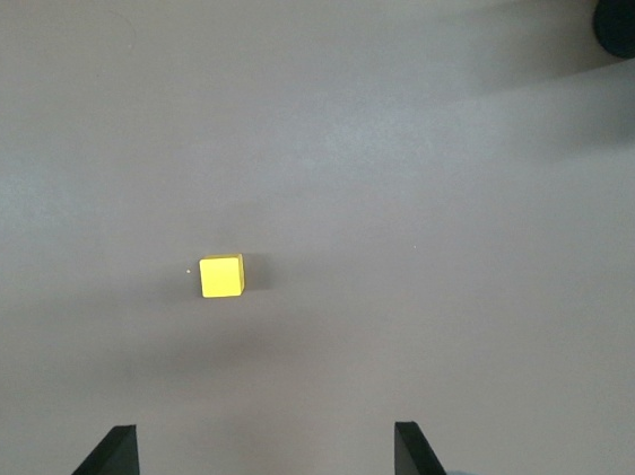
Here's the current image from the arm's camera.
how far do I still have to push forward to be even with the yellow block
A: 30.9 inches B: 15.5 inches C: 7.7 inches D: 3.9 inches
B
The gripper must shift which way to line up with the yellow block, left or right?
A: right B: left
B
